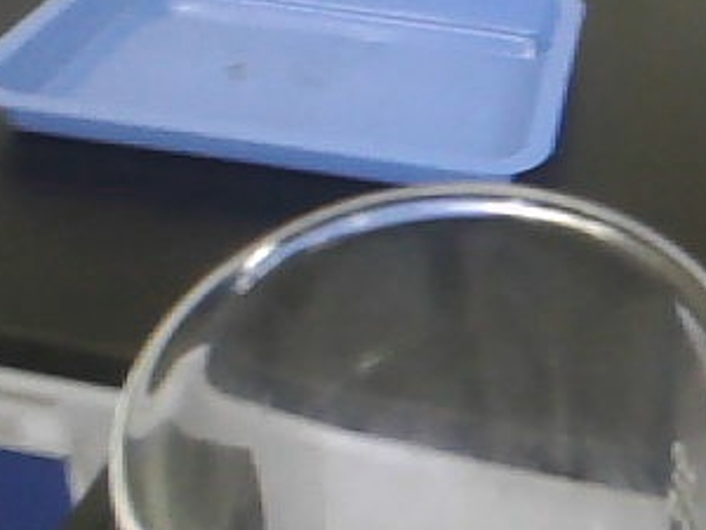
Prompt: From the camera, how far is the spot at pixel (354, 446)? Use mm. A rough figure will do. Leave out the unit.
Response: 127

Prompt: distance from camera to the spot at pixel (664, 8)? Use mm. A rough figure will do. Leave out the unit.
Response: 842

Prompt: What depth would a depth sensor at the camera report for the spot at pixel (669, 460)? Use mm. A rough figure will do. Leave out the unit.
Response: 119

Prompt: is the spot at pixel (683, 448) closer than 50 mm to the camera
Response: No

